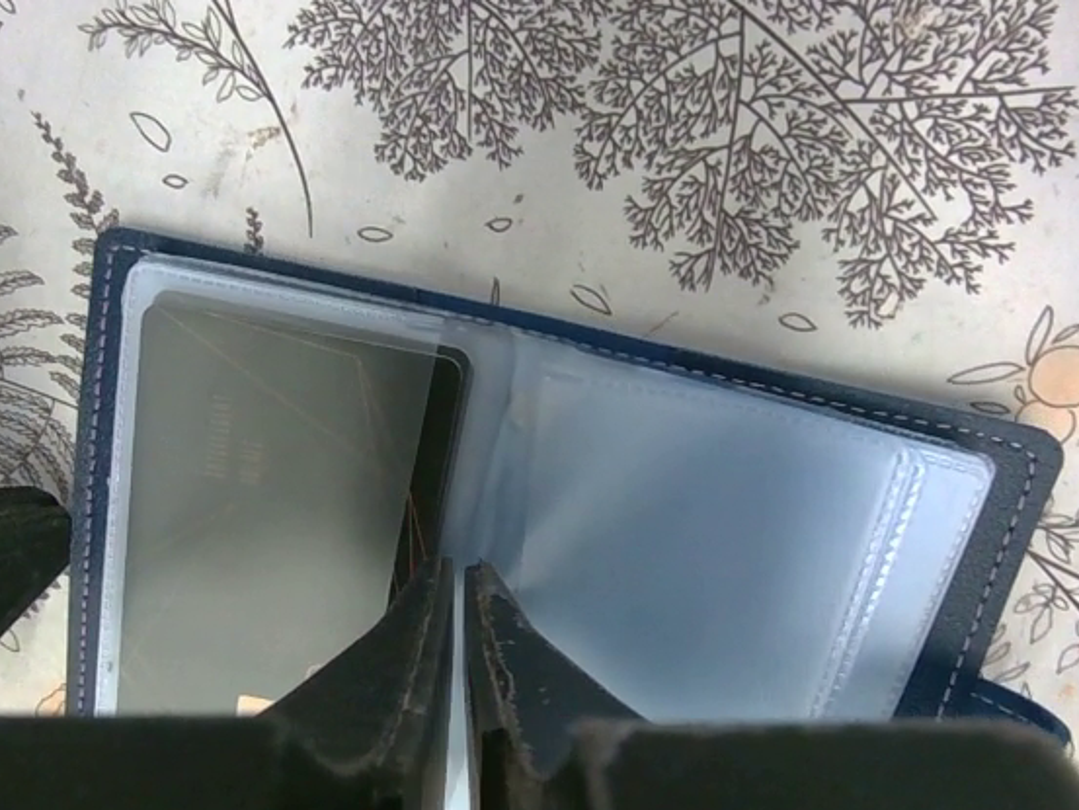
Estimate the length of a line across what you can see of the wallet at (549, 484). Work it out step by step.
Actual size ≈ 16.8 cm
Endpoints: (77, 470), (1047, 499)
Apparent size = √((1047 - 77)² + (499 - 470)²) = 970 px
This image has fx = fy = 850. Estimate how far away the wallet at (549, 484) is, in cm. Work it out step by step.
Depth = focal length × actual size / apparent size = 850 × 16.8 / 970 = 14.7 cm
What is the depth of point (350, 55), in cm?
13.6
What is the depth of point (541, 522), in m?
0.14
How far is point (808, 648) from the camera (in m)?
0.14
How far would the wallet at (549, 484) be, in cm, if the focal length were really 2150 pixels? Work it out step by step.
Depth = focal length × actual size / apparent size = 2150 × 16.8 / 970 = 37.2 cm
